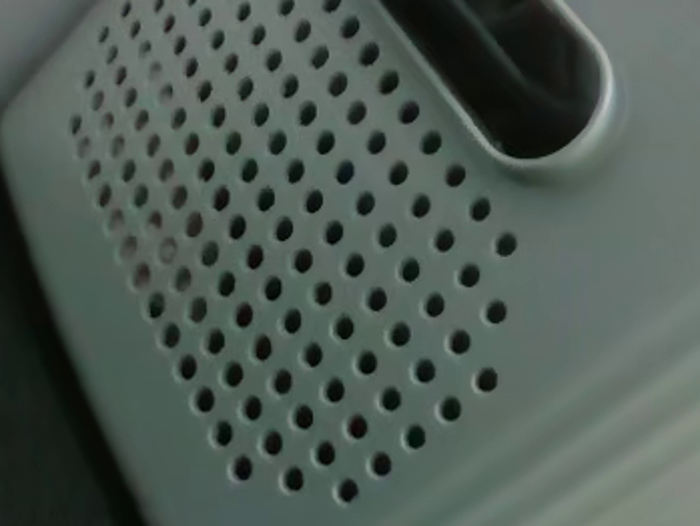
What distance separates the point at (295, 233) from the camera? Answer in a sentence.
From where the picture was taken, the point at (295, 233) is about 28.7 cm away.
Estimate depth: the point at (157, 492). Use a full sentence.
The distance from the camera to the point at (157, 492) comes out to 29.2 cm.
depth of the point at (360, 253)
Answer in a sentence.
Looking through the camera, the point at (360, 253) is about 27.7 cm away.
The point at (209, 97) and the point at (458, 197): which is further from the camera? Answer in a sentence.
As for the point at (209, 97) and the point at (458, 197), the farther away is the point at (209, 97).
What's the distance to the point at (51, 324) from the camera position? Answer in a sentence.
From the lens, the point at (51, 324) is about 33.6 cm away.
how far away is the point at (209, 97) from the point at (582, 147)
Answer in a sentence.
In the real scene, the point at (582, 147) and the point at (209, 97) are separated by 10.6 cm, point to point.
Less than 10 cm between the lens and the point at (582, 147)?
no
